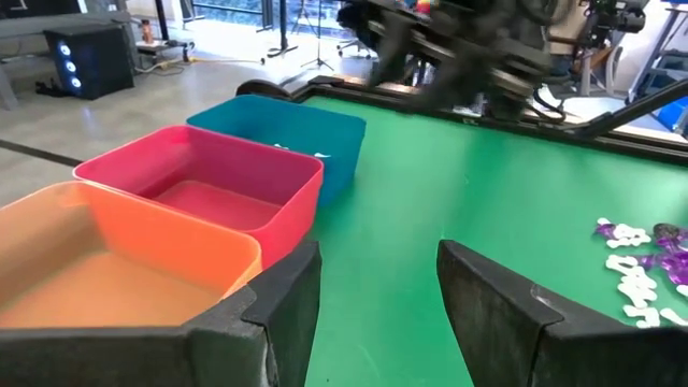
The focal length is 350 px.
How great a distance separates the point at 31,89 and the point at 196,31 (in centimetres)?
219.9

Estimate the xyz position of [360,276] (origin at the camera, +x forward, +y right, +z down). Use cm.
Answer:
(31.3, 1.3, 7.1)

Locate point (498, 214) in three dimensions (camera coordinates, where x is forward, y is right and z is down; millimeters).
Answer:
(411, 179, 20)

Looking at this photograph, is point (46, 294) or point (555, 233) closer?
point (46, 294)

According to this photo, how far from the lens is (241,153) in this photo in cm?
36.4

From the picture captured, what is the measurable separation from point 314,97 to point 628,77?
387.9cm

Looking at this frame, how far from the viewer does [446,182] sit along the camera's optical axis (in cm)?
46.5

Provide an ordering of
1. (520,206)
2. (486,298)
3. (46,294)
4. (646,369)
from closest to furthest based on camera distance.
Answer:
1. (646,369)
2. (486,298)
3. (46,294)
4. (520,206)

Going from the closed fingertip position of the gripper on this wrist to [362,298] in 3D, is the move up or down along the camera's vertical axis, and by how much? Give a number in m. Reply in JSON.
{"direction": "down", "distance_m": 0.066}

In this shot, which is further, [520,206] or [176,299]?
[520,206]

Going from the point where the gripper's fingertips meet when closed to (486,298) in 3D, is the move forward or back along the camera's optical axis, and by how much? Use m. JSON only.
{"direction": "back", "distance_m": 0.034}

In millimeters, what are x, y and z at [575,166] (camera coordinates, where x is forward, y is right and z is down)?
(539, 357, -49)

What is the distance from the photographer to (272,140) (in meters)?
0.489

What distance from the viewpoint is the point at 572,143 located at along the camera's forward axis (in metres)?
0.610

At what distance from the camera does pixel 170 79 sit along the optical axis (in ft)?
10.470

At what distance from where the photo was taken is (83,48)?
8.181 feet

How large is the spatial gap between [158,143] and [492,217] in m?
0.375

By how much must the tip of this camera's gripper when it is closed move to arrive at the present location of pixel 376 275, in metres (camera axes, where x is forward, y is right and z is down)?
(0.207, 0.017, 0.052)

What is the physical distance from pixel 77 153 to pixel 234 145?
2.035m

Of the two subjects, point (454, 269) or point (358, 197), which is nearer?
point (454, 269)

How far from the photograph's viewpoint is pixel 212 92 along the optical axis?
2.938 m

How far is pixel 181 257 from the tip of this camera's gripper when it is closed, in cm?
21.4

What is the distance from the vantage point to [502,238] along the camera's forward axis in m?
0.375

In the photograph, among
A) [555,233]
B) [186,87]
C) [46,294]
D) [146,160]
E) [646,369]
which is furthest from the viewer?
[186,87]

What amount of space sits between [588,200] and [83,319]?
55.2 cm

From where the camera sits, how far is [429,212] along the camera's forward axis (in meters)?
0.405

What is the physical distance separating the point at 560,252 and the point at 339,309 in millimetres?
245
